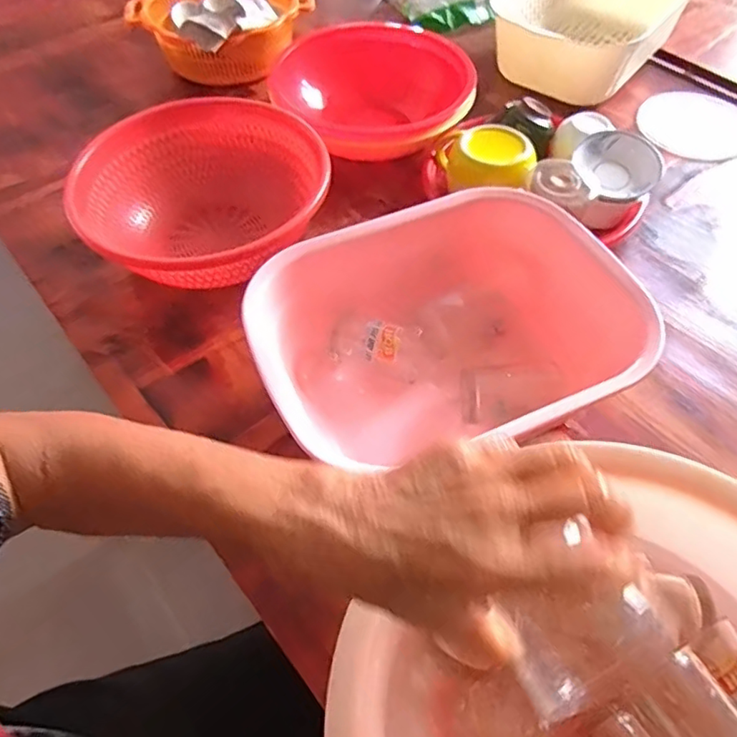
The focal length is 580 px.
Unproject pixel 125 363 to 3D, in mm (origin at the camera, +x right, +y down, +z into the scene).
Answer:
(-241, -5, 574)

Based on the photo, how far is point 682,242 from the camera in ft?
2.164

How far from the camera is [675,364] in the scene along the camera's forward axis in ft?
1.819

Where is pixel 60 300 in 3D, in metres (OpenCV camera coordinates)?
(-0.329, -0.073, 0.617)

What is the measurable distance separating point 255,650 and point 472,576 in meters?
0.387

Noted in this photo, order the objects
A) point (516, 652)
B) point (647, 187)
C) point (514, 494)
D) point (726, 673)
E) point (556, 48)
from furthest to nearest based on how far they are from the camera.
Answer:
point (556, 48)
point (647, 187)
point (726, 673)
point (516, 652)
point (514, 494)

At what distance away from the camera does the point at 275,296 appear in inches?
19.68

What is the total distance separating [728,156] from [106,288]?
78.5 centimetres

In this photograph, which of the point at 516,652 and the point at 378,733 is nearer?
the point at 516,652

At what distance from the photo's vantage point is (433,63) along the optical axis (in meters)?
0.766

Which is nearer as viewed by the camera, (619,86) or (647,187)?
(647,187)

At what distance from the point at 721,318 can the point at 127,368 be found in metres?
0.603

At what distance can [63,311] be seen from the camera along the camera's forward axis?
1.996 ft

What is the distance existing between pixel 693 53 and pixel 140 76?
2.728 feet

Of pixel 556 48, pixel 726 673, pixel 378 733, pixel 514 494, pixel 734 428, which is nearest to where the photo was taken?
pixel 514 494

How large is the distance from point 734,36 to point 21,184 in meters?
1.065

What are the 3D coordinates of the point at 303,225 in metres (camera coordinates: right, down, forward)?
(-0.063, -0.140, 0.563)

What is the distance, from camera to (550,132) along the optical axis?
26.96 inches

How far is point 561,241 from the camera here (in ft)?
1.728

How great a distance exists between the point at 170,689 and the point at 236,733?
70 mm

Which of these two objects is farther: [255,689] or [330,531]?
[255,689]

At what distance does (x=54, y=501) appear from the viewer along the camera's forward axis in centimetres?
29.0

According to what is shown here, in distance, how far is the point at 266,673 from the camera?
528 mm
